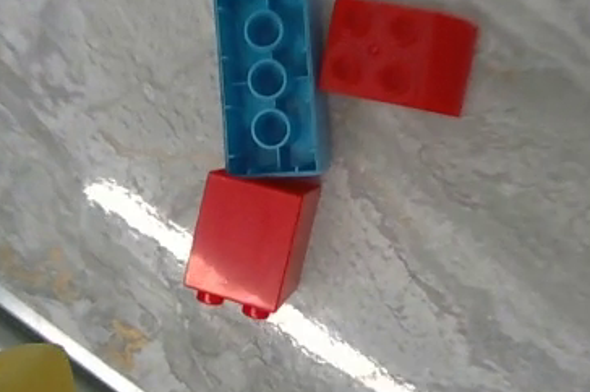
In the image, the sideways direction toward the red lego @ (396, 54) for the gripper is right.
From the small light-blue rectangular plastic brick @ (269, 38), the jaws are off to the right as seen in the photo.
